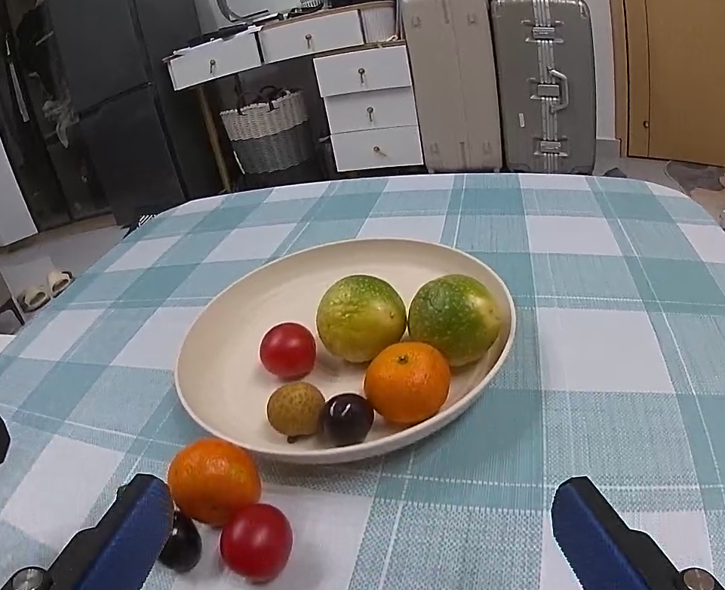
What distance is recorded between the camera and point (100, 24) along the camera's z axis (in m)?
1.672

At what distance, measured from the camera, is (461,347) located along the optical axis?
231 mm

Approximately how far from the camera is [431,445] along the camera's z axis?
0.218m

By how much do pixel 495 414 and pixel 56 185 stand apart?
3.289m

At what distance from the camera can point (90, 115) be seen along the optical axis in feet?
6.529

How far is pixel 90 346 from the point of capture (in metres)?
0.360

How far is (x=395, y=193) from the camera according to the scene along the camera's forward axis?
521mm

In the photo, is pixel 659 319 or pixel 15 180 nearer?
pixel 659 319

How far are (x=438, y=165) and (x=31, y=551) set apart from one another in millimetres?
1821

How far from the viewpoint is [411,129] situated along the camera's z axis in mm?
1737

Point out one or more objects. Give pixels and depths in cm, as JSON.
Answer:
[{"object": "orange", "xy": [407, 381], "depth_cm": 21.3}, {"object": "dark plum-like fruit", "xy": [347, 419], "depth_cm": 21.0}, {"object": "cream plate", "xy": [221, 353], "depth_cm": 29.6}]

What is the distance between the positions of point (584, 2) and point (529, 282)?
5.610ft

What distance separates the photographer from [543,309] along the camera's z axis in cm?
29.6

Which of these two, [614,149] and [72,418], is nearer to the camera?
[72,418]

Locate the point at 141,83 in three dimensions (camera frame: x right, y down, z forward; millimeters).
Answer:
(-998, -1000, 1797)

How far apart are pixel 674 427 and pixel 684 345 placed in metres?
0.074

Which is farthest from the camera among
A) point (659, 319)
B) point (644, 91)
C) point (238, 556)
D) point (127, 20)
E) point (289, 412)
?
point (644, 91)

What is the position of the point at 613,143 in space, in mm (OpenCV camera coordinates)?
(1405, -900, 2253)
